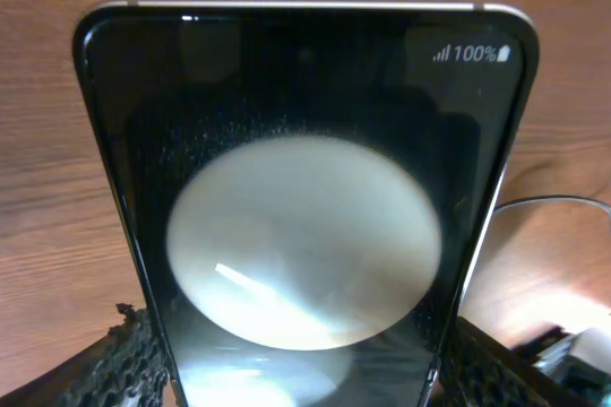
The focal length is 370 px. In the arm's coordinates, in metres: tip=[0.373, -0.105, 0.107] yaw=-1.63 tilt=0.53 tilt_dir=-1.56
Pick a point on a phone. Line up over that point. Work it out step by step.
Phone: at (310, 119)
Spot straight below the gripper: (305, 334)
Error right in the picture ≈ -0.004 m
Error up in the picture ≈ 0.057 m
Picture right, in the arm's axes = (cos(yaw), sin(yaw)) = (cos(-1.63), sin(-1.63)) = (-0.059, -0.998)
Picture up, in the arm's axes = (-sin(yaw), cos(yaw)) = (0.998, -0.059)
Move = error right × picture right + error up × picture up = -0.004 × (-0.059, -0.998) + 0.057 × (0.998, -0.059) = (0.057, 0.001) m
New position = tip + move = (0.373, -0.105) + (0.057, 0.001) = (0.430, -0.104) m
Length of the move = √(0.057² + 0.001²) = 0.057 m
Lined up before the move (within 0.02 m)? 0.057 ≥ 0.02, so no
